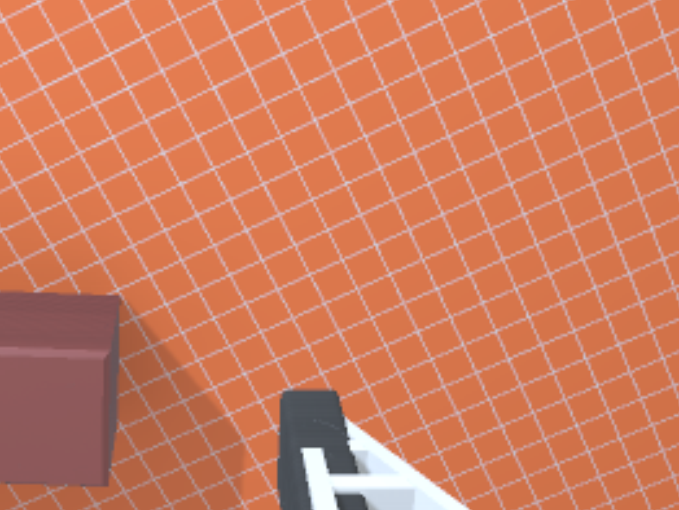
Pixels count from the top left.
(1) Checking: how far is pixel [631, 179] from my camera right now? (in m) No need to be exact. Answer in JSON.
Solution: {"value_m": 0.25}
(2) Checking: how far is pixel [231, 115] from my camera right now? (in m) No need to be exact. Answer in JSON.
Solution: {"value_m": 0.23}
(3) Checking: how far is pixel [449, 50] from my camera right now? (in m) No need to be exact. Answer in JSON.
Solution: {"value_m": 0.23}
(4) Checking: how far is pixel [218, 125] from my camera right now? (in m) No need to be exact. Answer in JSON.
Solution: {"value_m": 0.23}
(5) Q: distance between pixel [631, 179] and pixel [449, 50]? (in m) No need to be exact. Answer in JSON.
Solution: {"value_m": 0.05}
